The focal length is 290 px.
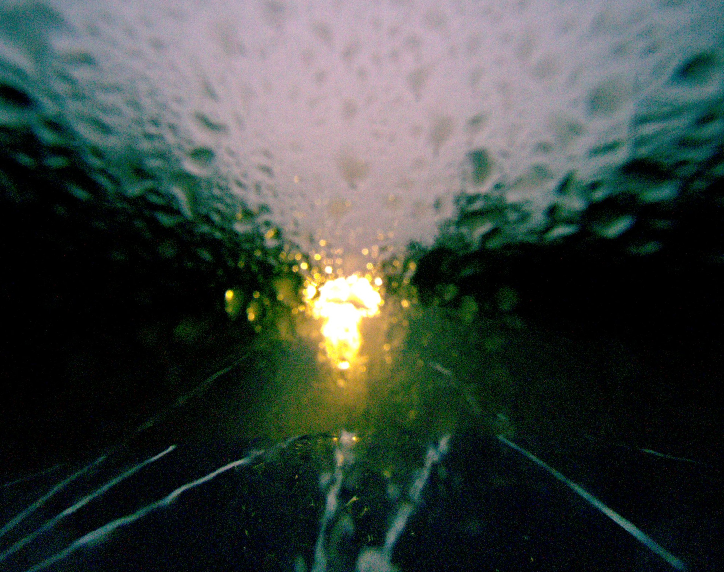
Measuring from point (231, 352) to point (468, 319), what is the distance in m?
9.46

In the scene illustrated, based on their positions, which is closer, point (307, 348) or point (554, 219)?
point (307, 348)

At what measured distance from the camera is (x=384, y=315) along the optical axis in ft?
47.7

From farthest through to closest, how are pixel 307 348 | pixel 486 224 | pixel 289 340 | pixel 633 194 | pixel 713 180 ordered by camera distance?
pixel 486 224 → pixel 633 194 → pixel 713 180 → pixel 289 340 → pixel 307 348

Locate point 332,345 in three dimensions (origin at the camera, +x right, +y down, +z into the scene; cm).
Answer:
(-83, 160, 788)

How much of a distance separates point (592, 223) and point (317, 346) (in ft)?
41.2

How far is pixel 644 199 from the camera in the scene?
11726 mm

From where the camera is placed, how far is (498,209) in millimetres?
30159

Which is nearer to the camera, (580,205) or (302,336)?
(302,336)

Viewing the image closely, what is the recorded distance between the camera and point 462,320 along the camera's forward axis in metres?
12.4

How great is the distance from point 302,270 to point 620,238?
43053 millimetres

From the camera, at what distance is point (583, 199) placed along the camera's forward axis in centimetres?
1387

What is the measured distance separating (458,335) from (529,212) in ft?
95.6

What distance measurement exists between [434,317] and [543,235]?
920 cm

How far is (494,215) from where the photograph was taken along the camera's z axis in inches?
1308

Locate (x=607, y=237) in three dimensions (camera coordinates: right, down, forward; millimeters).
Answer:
(10294, -2015, 12918)

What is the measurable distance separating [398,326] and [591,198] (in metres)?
10.5

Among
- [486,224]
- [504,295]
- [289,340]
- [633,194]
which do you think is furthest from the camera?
[486,224]

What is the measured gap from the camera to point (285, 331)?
10506mm

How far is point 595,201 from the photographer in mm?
12975

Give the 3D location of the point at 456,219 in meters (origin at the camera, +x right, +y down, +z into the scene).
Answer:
(10.81, -7.61, 34.73)

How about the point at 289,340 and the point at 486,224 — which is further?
the point at 486,224

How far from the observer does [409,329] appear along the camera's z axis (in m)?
10.3
